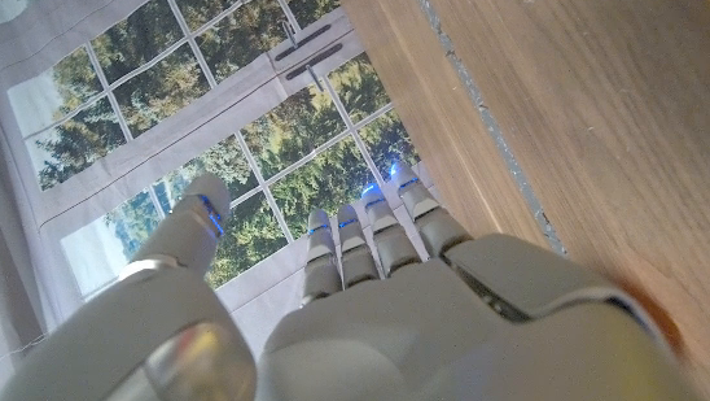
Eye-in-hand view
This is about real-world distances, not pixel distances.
1. Measure the point at (636, 317) to the point at (568, 105), straight line.
182 millimetres
2. Measure the point at (636, 120) to the point at (411, 24), straight line.
258 millimetres
3. Measure the point at (623, 188) to the point at (29, 256), straight line.
890 millimetres
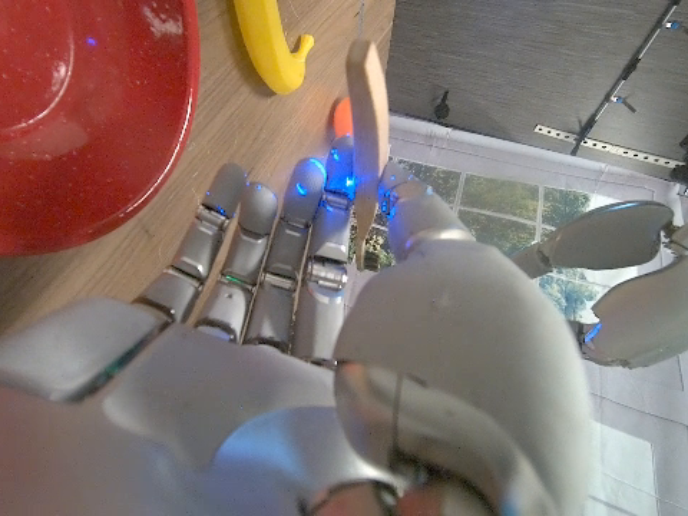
4. Measure the point at (27, 232) to the point at (619, 111), straight line.
2309 millimetres
5. Measure the point at (556, 251) to the point at (16, 320), straight line.
355 millimetres
6. Measure the point at (607, 49) to the point at (664, 394), straight line.
1601 millimetres
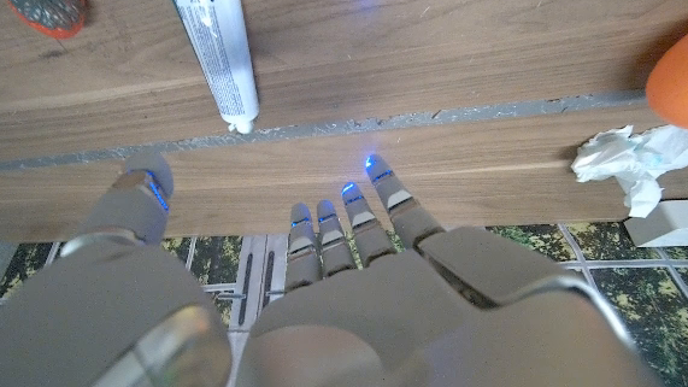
7. Measure the point at (410, 246) to the point at (463, 82), straight line.
213 millimetres
8. Measure the point at (48, 166) to the point at (40, 189), straight line.
92 millimetres
9. Measure the point at (305, 72) to the point at (440, 112), straight line.
146 millimetres
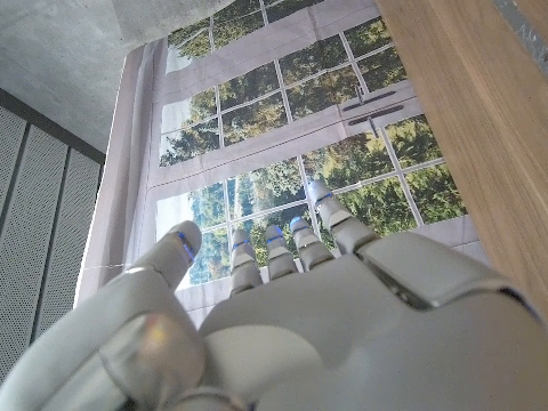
10. Measure the point at (528, 69) to the point at (83, 47), straight line.
1389 millimetres
11. Measure the point at (155, 47) to the point at (534, 120), straight line.
1138 millimetres
12. Measure the point at (171, 192) to the point at (39, 327), straight line.
976 millimetres
